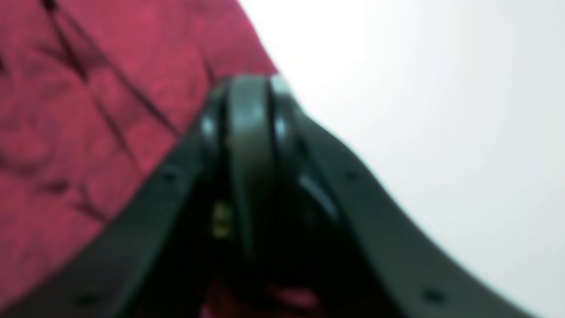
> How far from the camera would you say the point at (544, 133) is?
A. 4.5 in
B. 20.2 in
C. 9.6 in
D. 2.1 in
A.
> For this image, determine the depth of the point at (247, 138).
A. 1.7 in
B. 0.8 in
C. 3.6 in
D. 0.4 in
C.
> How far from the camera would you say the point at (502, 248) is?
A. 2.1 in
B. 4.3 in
B.
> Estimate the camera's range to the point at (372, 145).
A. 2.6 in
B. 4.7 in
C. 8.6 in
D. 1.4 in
B.
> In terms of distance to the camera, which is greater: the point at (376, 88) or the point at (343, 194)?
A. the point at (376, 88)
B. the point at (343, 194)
A.
